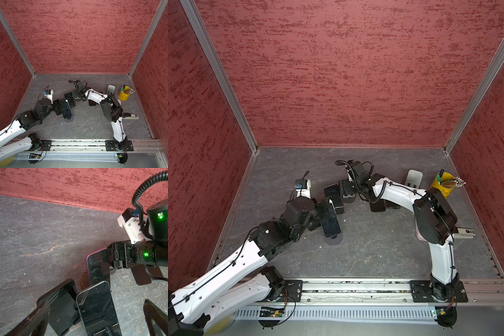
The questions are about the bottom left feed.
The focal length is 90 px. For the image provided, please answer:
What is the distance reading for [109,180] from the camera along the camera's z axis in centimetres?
46.2

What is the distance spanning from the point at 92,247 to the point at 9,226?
336 mm

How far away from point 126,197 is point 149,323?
24.31 inches

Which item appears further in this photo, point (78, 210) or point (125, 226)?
point (78, 210)

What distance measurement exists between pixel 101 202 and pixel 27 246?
0.447 metres

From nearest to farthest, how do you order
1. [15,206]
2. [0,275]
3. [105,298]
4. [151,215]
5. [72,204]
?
[151,215], [105,298], [0,275], [15,206], [72,204]

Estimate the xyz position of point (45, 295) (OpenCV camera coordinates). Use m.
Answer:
(-0.063, 0.069, 0.171)

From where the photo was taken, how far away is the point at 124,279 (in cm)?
35.7

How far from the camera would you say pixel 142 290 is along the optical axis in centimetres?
34.2

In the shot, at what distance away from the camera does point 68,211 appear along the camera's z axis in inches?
20.38

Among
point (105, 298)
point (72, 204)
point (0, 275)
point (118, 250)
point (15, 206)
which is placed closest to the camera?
point (105, 298)

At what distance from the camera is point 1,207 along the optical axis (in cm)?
46.1

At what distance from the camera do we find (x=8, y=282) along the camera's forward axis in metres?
0.311

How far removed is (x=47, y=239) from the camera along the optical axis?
407mm

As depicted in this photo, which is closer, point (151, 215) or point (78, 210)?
point (151, 215)

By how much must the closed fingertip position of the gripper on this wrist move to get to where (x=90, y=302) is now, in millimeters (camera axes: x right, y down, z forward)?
(2, 41, 89)

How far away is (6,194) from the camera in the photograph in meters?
0.525

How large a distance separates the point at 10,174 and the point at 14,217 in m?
0.182

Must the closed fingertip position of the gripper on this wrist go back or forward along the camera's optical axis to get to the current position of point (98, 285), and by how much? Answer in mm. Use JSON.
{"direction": "forward", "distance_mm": 93}

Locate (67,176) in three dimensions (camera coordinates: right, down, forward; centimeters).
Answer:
(-7.3, -33.3, 45.6)

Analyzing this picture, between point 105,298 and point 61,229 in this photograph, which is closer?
point 105,298

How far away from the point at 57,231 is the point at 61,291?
301 millimetres

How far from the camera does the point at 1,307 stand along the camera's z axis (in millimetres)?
279

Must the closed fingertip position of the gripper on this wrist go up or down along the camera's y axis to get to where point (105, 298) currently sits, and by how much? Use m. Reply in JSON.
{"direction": "down", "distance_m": 0.040}

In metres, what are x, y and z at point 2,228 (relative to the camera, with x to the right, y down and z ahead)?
(-0.305, -0.083, 0.406)

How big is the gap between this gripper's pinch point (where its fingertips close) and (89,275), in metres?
0.154

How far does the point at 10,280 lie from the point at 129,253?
13.83 inches
